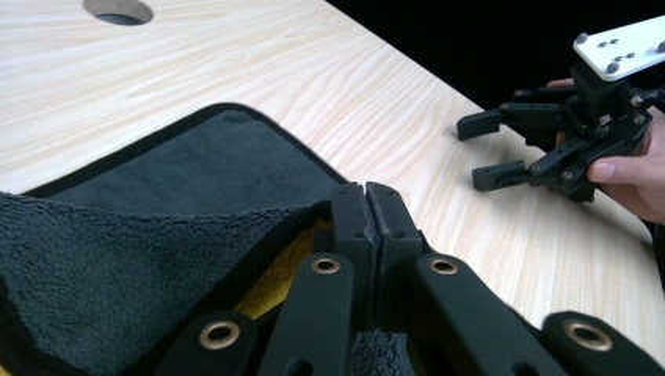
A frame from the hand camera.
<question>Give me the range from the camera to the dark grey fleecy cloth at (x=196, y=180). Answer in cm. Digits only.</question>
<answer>20.3</answer>
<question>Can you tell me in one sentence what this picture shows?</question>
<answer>A black gripper holds part of a dark grey fleecy cloth on a light wooden table, while a hand holds another black gripper at the right.</answer>
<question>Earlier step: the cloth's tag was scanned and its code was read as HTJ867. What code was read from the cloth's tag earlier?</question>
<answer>HTJ867</answer>
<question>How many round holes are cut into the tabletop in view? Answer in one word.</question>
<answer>One</answer>
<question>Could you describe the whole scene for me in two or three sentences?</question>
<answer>A dark grey fleecy cloth with a black edge lies partly folded on a table with a pale wood grain, and some yellow shows under the fold. A black gripper in the foreground has its jaws closed at the cloth. On the right, a person's hand holds a second black gripper with a white plate on top, against a dark background.</answer>
